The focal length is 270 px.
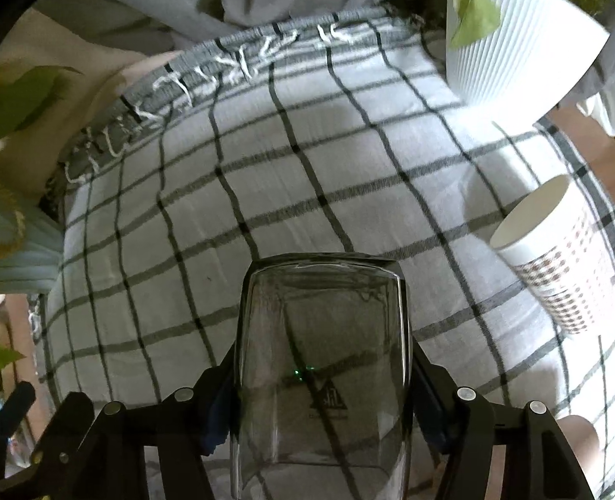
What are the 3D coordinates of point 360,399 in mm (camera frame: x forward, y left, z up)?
(75, -17, -48)

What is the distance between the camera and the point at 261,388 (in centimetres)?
7.9

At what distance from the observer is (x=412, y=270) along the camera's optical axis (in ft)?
0.505

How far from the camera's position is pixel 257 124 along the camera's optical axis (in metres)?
0.211

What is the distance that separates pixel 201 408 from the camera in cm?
6.6

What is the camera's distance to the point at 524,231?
0.102m

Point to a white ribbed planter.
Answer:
[519, 39]

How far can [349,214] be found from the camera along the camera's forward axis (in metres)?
0.171

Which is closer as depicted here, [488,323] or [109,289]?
[488,323]

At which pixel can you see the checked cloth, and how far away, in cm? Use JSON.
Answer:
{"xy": [321, 160], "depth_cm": 18.8}

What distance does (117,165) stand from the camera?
23.7 centimetres

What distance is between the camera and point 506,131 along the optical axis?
175 mm

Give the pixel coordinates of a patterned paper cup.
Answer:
[557, 259]

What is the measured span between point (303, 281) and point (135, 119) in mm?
288

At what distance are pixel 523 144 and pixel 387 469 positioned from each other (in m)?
0.266

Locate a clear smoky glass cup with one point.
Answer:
(323, 376)

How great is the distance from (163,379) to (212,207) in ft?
0.440

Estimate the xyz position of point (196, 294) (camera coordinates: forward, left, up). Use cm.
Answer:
(17.2, 7.8, -3.0)

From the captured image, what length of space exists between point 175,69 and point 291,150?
0.178 m

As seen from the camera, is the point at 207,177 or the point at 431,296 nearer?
the point at 431,296
